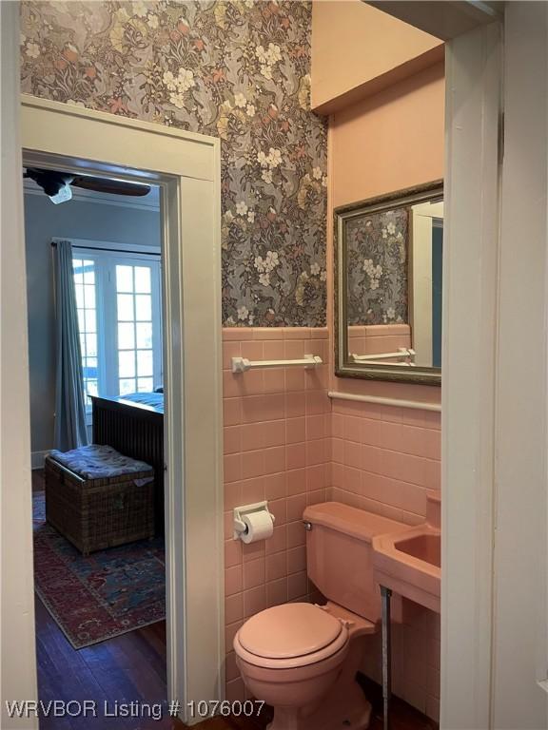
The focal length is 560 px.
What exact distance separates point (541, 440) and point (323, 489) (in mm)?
1636

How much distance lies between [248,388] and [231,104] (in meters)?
1.07

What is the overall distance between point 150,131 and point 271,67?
62 centimetres

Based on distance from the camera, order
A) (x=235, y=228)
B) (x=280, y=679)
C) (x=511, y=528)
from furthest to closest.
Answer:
(x=235, y=228) > (x=280, y=679) > (x=511, y=528)

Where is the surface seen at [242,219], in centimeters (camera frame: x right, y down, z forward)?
(-12, -56, 216)

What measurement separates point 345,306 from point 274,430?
60 centimetres

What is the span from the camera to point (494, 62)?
101 cm

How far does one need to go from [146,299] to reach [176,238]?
4.76 m

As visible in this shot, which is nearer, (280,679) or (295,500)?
(280,679)

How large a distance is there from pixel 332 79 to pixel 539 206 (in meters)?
1.57

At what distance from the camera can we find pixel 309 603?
238 cm

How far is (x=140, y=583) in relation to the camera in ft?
10.5

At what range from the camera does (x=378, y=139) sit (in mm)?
2172

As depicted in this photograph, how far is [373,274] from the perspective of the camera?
7.35 ft

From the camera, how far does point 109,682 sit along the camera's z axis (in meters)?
2.33

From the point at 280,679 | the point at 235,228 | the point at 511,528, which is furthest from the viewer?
the point at 235,228

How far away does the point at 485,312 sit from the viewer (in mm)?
1024

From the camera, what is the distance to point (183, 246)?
2.00 meters

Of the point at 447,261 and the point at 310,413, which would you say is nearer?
the point at 447,261

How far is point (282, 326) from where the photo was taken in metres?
2.30

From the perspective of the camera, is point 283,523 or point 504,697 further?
point 283,523

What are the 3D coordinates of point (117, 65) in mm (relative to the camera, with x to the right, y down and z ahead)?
(-509, -976, 1832)

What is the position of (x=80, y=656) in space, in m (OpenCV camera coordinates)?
(-0.86, 1.30, 2.51)
